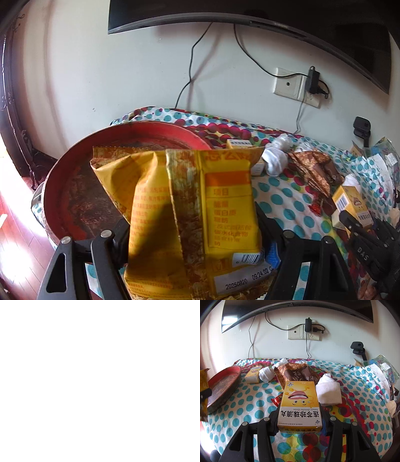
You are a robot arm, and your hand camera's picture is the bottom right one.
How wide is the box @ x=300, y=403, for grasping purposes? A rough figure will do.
5 centimeters

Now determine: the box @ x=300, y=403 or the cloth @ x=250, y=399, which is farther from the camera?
the cloth

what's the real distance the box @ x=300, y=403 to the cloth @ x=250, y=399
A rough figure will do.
17 centimeters

